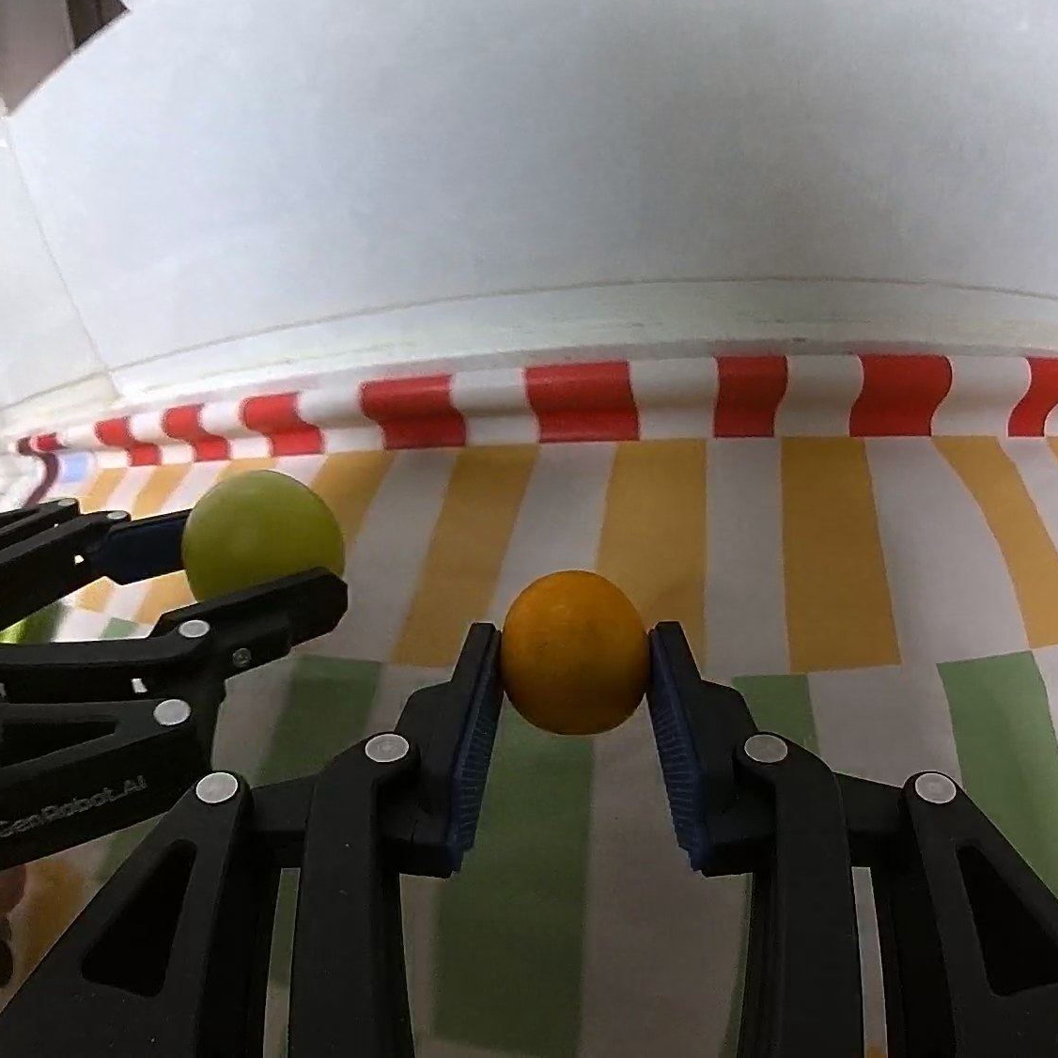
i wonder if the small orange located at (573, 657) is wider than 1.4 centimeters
Yes.

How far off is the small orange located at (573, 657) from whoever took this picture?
10.1 centimeters, roughly.

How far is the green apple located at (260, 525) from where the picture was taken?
It's 13.4 centimeters away.

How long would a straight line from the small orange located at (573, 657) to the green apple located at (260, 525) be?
They're about 8.9 centimeters apart.

